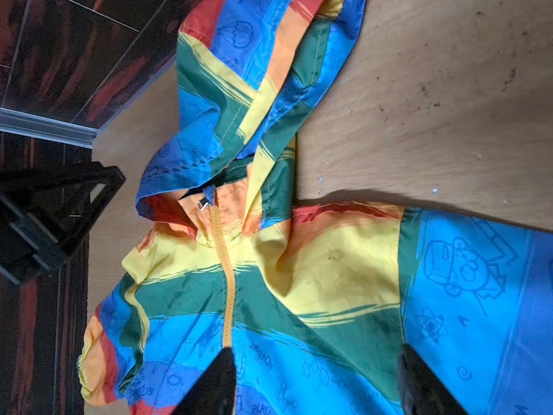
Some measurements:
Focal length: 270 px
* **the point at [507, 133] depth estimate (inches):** 5.3
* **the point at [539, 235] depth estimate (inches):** 4.8
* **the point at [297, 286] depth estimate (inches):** 7.2
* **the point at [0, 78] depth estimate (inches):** 21.4
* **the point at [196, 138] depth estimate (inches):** 11.7
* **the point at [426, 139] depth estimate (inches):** 6.5
